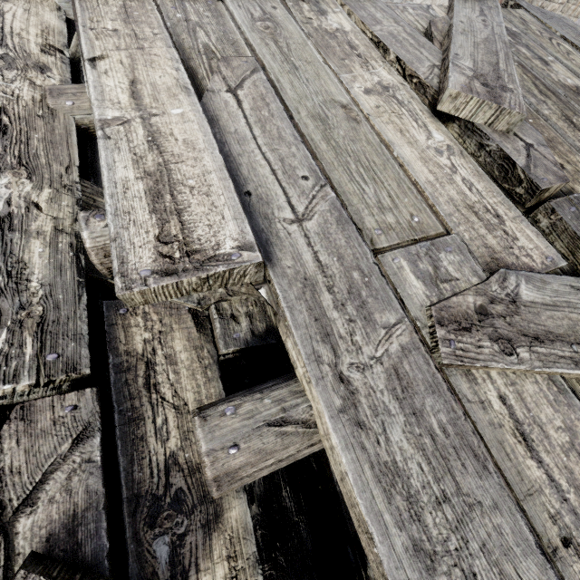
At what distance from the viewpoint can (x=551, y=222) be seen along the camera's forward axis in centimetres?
182

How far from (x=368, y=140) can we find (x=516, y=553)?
2228mm

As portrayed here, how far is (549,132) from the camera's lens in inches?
99.3

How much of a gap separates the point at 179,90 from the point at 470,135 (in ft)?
6.60

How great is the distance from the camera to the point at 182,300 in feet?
5.69

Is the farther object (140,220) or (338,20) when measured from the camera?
(338,20)

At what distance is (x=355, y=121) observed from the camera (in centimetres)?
212

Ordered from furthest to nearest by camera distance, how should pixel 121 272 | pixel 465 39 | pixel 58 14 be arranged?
pixel 465 39 > pixel 58 14 > pixel 121 272

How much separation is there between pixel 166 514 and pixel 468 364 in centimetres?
153

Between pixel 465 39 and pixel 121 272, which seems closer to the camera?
pixel 121 272

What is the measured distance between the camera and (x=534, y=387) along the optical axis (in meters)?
1.34

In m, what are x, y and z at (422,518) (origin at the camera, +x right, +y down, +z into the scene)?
(0.46, 0.80, 1.01)

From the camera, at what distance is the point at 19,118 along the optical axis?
164 cm

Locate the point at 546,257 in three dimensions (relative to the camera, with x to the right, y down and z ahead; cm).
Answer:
(152, -19, 173)

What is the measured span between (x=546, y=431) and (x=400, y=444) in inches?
27.5

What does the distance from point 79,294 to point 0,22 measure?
1998 mm

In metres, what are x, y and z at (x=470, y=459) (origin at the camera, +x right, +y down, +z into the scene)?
(0.70, 0.65, 1.12)

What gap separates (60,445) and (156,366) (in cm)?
50

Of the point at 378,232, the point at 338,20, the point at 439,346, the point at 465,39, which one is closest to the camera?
the point at 439,346

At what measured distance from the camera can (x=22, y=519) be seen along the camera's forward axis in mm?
1030

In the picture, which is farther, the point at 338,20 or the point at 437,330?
the point at 338,20

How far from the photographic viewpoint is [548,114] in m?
2.67

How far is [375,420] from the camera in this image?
3.74ft
